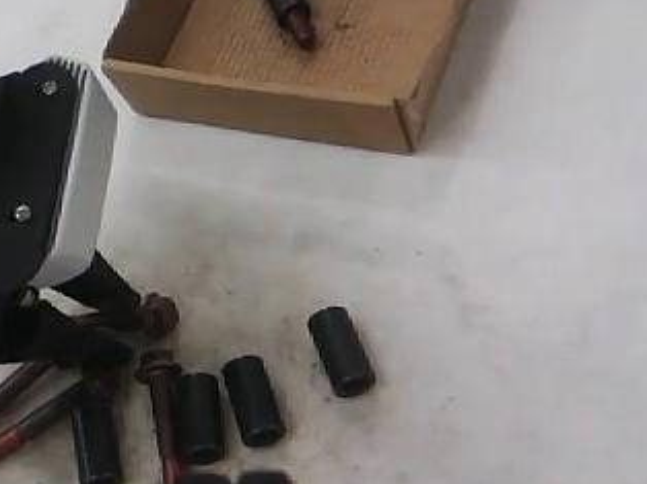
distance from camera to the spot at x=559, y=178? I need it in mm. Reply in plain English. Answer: The camera is separated from the spot at x=559, y=178 by 435 millimeters.
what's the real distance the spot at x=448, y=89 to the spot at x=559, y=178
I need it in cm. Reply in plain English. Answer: Between the spot at x=448, y=89 and the spot at x=559, y=178, the distance is 7.1 centimeters.
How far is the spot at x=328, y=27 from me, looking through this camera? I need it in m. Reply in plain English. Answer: From the viewpoint of this photo, the spot at x=328, y=27 is 0.507 meters away.
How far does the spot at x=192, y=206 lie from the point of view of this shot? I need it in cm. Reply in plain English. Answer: From the viewpoint of this photo, the spot at x=192, y=206 is 47.4 centimeters away.
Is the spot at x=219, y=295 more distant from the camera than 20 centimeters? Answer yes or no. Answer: Yes.
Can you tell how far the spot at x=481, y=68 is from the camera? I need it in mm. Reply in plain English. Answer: Along the camera's viewing axis, the spot at x=481, y=68 is 474 millimeters out.
